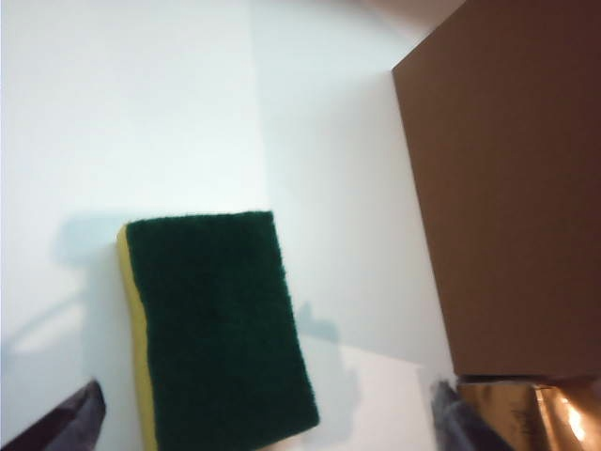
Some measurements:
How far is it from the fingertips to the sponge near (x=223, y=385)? Approximately 3.4 in.
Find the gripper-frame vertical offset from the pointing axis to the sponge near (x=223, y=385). Down 2.4 in.
